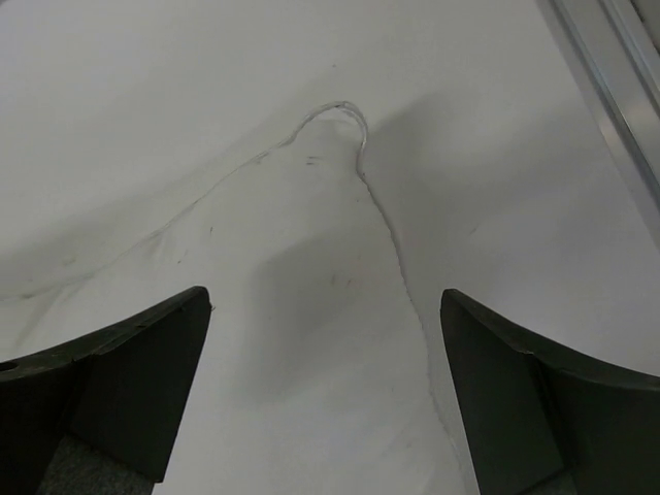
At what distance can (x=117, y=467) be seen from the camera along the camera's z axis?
0.293ft

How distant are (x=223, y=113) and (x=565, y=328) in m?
0.322

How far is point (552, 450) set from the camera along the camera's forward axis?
7.2 cm

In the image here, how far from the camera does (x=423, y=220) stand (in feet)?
1.044

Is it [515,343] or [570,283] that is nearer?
[515,343]

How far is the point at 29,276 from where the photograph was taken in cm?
38.1

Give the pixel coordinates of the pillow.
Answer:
(308,237)

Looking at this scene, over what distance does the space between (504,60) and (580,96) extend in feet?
0.200

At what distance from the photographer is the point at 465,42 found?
0.305 metres

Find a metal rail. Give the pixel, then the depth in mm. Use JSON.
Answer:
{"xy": [607, 62], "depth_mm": 293}

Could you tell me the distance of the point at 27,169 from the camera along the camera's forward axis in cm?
37.1

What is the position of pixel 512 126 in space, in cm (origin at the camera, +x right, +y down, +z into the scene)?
(13.1, -8.9, 30.4)

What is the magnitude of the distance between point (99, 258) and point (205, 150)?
14.3cm

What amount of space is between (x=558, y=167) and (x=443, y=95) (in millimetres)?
102

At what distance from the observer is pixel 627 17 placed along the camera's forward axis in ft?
0.955

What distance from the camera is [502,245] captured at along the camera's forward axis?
0.309 metres

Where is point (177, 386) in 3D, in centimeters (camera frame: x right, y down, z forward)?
(-4.9, 4.3, 12.2)

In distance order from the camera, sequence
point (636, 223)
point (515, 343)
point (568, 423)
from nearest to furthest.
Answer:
point (568, 423), point (515, 343), point (636, 223)

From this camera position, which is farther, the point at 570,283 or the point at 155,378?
the point at 570,283
